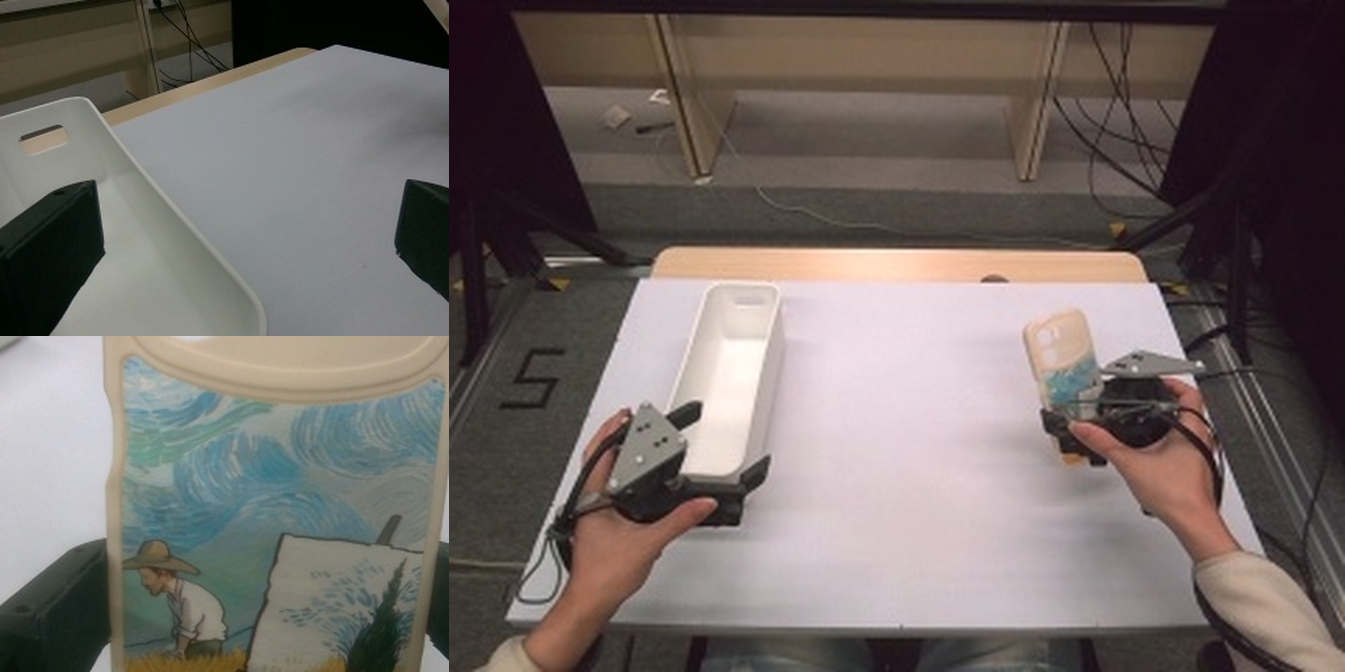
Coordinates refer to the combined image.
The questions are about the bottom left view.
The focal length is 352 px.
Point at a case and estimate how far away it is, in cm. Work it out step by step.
Position in the image: (273, 530)
Opposite edges: (108, 529), (440, 529)
Apparent span = 440 - 108 = 332 px
Actual span: about 7.1 cm
Distance from the camera = focal length * actual span / apparent span = 352 * 7.1 / 332 = 7.5 cm
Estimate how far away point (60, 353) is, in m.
0.342
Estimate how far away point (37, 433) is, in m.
0.278
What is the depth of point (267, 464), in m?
0.069
